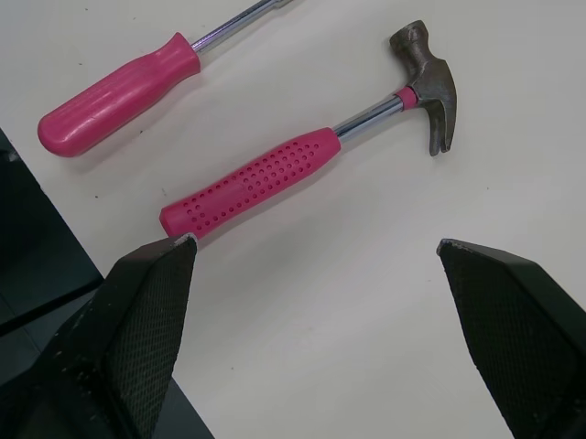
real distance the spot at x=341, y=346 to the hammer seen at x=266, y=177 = 10.2 cm
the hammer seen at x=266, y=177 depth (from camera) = 18.5 cm
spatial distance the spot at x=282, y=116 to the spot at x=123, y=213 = 10.0 cm
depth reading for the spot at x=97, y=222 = 18.4 cm
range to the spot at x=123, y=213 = 18.6 cm
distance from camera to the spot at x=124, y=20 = 18.8 cm
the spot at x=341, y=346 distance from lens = 20.0 cm
